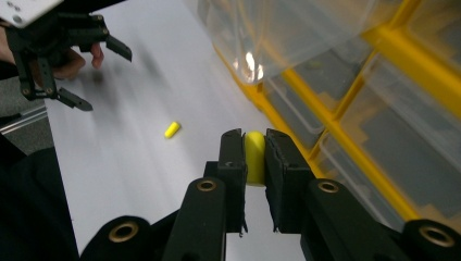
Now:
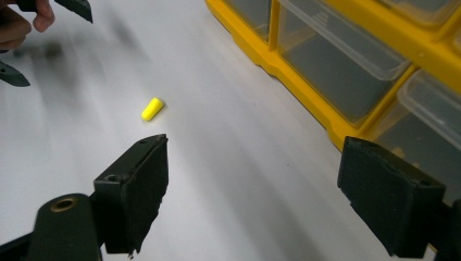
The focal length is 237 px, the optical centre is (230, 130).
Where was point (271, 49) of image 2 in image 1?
[258, 91]
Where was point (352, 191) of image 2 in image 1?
on the gripper
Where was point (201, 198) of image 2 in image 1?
hidden
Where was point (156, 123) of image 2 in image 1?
[174, 140]
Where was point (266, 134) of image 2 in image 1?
hidden
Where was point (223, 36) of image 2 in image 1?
[226, 73]
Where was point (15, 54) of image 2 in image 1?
[69, 80]
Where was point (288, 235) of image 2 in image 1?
[259, 221]
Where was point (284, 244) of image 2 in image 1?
[256, 226]
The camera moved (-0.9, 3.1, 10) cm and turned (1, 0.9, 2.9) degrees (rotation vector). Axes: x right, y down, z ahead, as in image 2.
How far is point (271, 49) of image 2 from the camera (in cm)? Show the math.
Match in image 1: (258, 91)
Lens distortion: small
With the camera's turn undone = (258, 91) rotated by (-1, -0.9, -2.9) degrees = (252, 94)
Parallax in y = 94 − 49 = 45 px
Pixels from centre = 94 − 130 = -36 px
Depth = (focal length × move down − pixels from centre × move ahead) ÷ parallax = (237 × 3.1 − (-36) × 10) ÷ 45 = (734.7 − (-360)) ÷ 45 = 1094.7 ÷ 45 = 24.3 cm
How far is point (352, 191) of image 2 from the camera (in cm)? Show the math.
Match in image 1: it moves with the camera, so can't triangulate
Depth ≈ 9.0 cm
